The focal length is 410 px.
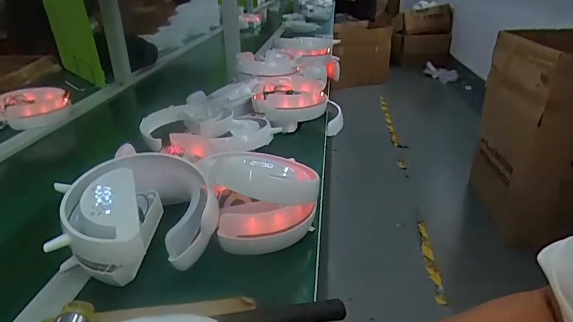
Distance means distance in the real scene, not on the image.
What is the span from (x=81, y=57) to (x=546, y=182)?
1.62 m

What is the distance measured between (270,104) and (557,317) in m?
0.59

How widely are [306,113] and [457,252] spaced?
1034mm

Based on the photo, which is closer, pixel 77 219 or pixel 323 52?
pixel 77 219

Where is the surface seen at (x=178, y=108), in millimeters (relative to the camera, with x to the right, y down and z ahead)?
(-212, -102, 804)

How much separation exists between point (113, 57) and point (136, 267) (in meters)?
1.01

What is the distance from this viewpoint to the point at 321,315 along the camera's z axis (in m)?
0.38

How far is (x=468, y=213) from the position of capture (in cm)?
164.0

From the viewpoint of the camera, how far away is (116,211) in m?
0.43

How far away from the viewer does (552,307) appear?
1.134 ft

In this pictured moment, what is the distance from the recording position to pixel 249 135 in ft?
2.40

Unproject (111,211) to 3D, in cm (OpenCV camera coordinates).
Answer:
(-18.3, 5.2, 42.8)

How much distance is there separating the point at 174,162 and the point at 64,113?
650 mm

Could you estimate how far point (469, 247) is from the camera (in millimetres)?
1534

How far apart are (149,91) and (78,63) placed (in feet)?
0.72

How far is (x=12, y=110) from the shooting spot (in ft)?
2.86

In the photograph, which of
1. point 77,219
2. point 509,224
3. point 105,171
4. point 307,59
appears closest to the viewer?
point 77,219

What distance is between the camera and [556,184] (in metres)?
1.46

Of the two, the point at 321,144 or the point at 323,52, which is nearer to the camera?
the point at 321,144

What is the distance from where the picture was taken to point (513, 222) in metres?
1.54

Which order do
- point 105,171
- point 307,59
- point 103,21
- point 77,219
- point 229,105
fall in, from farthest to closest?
point 103,21 > point 307,59 > point 229,105 > point 105,171 > point 77,219

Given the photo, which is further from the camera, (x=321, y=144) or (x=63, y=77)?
(x=63, y=77)

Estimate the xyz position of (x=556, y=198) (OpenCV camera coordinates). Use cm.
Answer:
(97.2, 13.6, 147.3)
